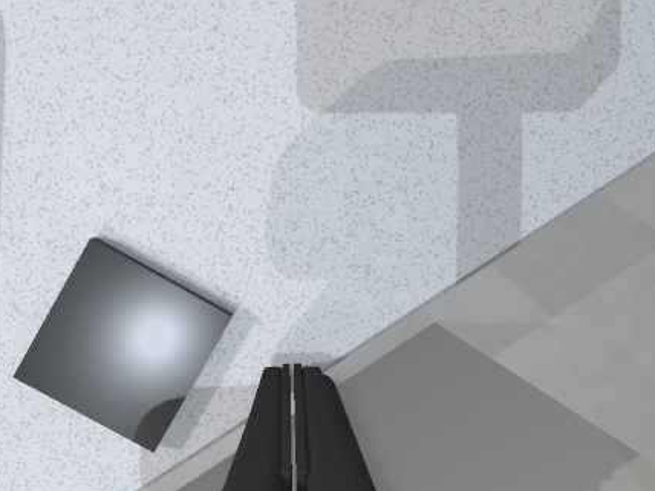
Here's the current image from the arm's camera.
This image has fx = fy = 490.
What is the distance between the camera and the tile @ x=123, y=344?
Estimated at 5.3 inches.
The spot at x=560, y=224 or the spot at x=617, y=459, farther from camera?
I think the spot at x=560, y=224.
camera to the spot at x=8, y=60 distance pls
It's about 5.2 inches away.
Work out how far the tile @ x=123, y=344 is from the spot at x=493, y=113.
My estimate is 5.0 inches.
Let me check the distance from the spot at x=651, y=484 to the spot at x=472, y=87.
My estimate is 19.9 inches.
Determine whether the spot at x=493, y=113 is positioned at a distance of less than 4.6 inches from the camera.
No
If you measured from the camera, would the spot at x=472, y=87 or the spot at x=651, y=484 be closer?
The spot at x=472, y=87 is nearer the lens.
